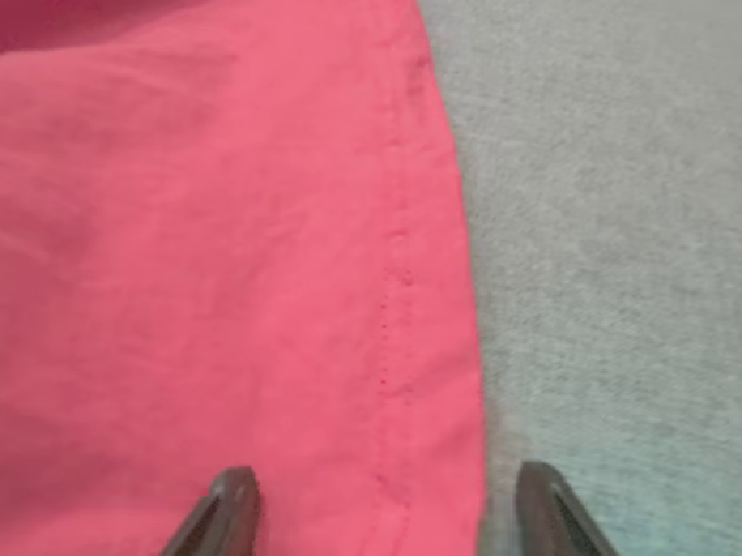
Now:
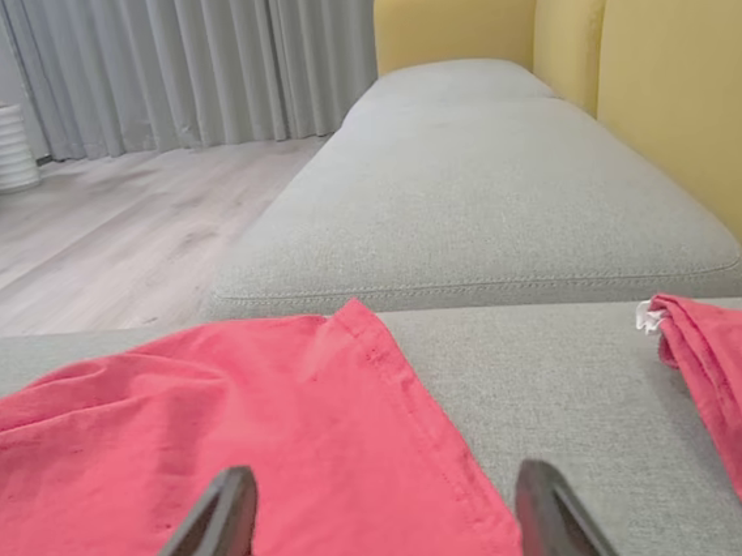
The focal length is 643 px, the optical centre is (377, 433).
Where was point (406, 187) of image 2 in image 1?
out of view
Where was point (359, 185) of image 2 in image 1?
out of view
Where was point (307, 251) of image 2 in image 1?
out of view
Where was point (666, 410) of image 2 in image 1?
out of view
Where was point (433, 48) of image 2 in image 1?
out of view
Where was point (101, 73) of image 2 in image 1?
out of view
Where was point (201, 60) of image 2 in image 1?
out of view
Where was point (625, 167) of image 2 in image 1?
out of view
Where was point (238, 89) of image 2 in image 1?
out of view
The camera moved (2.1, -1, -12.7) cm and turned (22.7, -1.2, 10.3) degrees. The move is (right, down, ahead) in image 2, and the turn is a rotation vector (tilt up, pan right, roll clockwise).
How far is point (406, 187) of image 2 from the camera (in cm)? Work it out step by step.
Match in image 1: out of view, so can't triangulate
Depth ≈ 76.2 cm
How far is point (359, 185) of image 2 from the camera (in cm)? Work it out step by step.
Match in image 1: out of view, so can't triangulate
Depth ≈ 79.2 cm
